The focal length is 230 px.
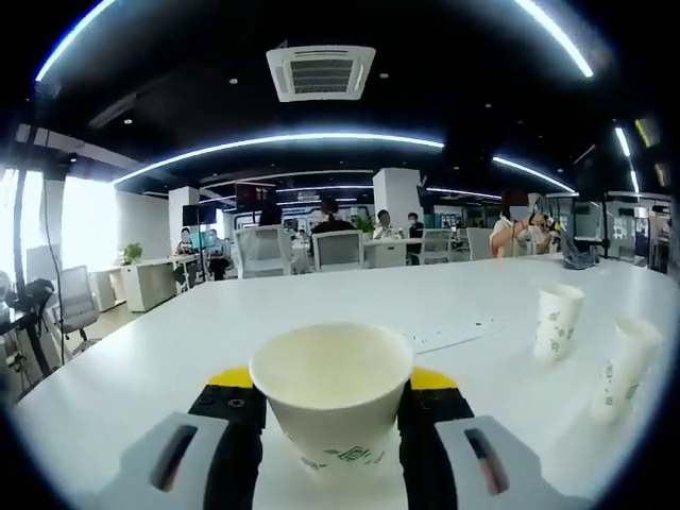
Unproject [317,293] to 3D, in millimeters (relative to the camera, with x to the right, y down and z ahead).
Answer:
(-51, 65, 559)

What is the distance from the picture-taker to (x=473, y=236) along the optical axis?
1.414m

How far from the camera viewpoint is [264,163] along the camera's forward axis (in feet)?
15.197

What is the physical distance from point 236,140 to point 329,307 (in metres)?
3.957

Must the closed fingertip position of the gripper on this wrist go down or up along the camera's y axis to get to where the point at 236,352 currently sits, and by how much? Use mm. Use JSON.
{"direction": "down", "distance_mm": 66}

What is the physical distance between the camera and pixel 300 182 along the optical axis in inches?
222.94

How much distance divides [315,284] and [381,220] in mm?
3769

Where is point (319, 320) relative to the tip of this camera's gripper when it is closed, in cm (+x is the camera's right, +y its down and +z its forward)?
(-2.9, 4.1, 25.8)

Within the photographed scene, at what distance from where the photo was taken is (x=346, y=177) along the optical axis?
5762 millimetres

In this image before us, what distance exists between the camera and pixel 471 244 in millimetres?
1408

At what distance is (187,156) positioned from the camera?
3.037 metres

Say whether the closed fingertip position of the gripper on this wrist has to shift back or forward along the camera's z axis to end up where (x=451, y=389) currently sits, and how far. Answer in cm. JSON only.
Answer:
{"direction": "back", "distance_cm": 4.5}

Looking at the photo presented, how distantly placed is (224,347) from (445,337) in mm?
315

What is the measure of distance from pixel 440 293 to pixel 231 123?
11.810ft

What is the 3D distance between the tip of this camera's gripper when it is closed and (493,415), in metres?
0.152

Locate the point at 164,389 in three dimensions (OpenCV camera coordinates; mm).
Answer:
(-194, 137, 166)

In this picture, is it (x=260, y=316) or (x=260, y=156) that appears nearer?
(x=260, y=316)

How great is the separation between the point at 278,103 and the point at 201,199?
4.664 metres

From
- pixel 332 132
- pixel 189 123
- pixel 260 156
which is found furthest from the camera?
pixel 260 156

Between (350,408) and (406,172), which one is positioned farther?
(406,172)

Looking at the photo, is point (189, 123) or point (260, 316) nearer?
point (260, 316)

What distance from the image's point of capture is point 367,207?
238.86 inches

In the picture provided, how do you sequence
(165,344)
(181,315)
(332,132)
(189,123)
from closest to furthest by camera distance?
(165,344) < (181,315) < (189,123) < (332,132)

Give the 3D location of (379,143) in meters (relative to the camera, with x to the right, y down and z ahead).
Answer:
(0.835, -2.432, 3.878)

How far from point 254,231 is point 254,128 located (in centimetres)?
231.1

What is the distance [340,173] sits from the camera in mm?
5724

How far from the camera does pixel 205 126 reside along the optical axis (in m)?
2.486
